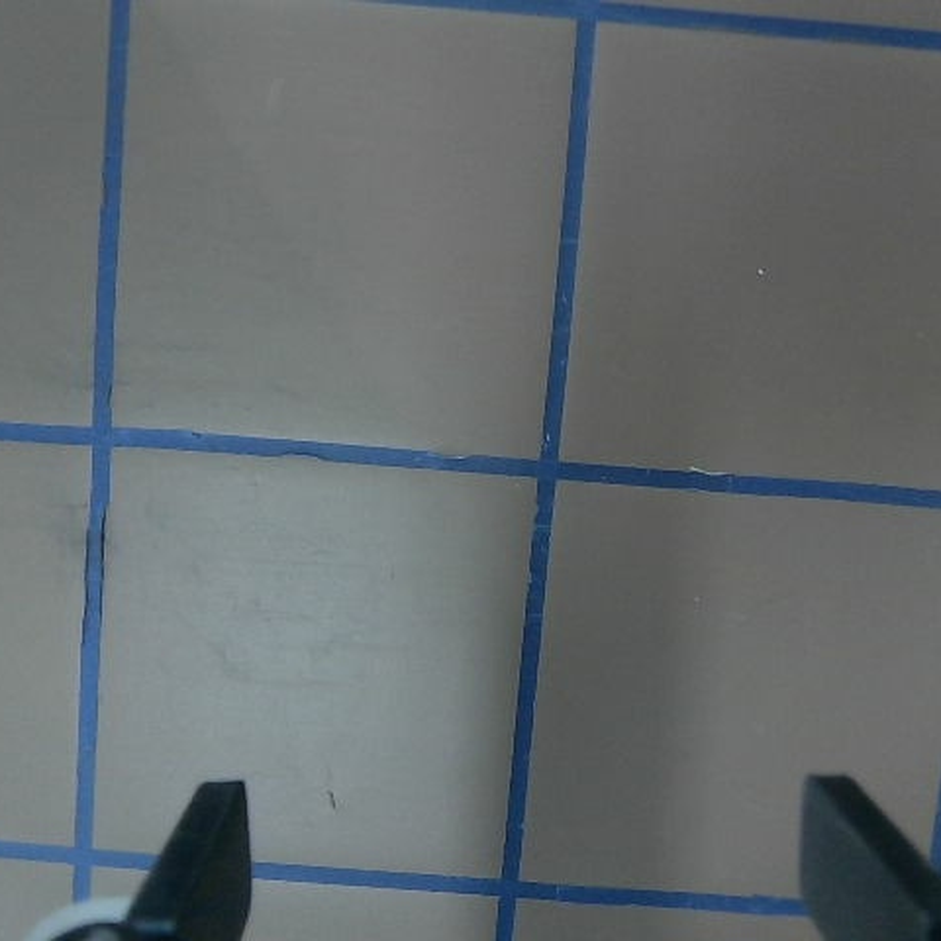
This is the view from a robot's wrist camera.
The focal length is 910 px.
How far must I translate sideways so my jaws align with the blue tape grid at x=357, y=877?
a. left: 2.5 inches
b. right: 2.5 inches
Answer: a. left: 2.5 inches
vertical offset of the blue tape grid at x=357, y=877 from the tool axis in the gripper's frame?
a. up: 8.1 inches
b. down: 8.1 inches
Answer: b. down: 8.1 inches
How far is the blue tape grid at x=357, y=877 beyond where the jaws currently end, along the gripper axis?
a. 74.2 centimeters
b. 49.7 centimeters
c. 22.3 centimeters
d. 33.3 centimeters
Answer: d. 33.3 centimeters
